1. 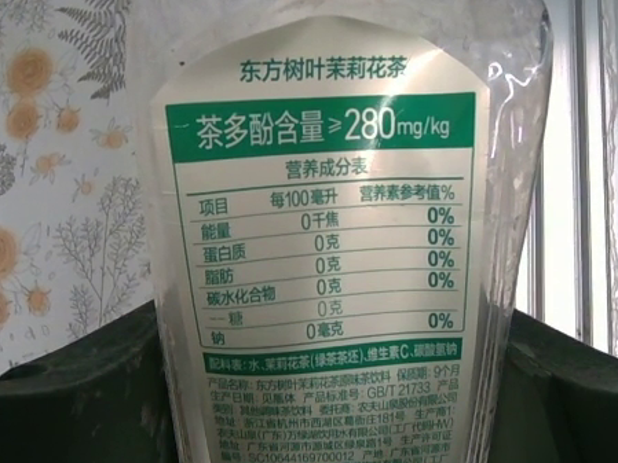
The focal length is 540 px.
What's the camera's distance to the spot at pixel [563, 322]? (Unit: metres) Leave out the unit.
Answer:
0.345
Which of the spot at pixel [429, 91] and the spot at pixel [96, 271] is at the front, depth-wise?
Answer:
spot at pixel [429, 91]
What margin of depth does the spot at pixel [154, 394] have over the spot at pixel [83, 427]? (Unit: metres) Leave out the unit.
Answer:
0.022
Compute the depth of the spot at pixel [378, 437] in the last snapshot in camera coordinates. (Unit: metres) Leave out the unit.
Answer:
0.082
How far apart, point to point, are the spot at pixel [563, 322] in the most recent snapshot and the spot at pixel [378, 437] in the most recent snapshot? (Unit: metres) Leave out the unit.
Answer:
0.306
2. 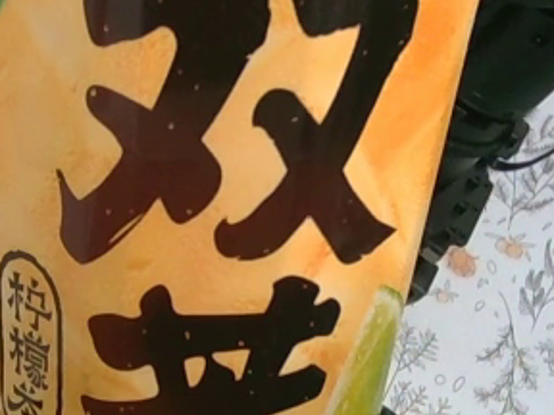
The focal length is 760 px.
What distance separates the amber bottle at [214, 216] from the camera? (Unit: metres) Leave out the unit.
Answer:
0.076
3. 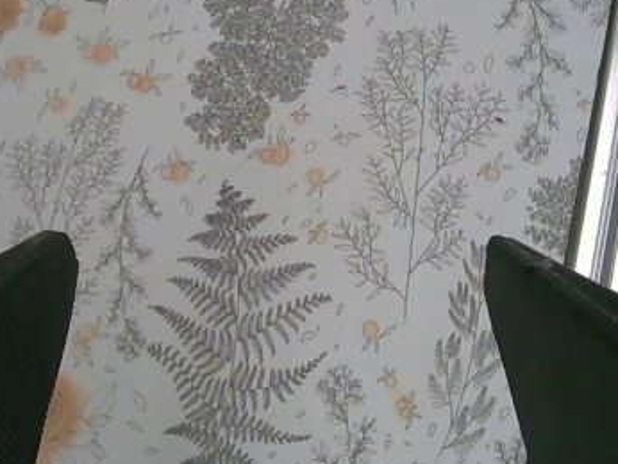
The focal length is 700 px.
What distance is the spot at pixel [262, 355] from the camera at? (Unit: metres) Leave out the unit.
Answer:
0.386
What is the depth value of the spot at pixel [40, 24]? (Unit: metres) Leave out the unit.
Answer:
0.435
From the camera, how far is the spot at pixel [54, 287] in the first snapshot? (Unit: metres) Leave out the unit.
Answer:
0.408
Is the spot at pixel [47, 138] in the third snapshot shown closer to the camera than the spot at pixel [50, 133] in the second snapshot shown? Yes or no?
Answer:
no
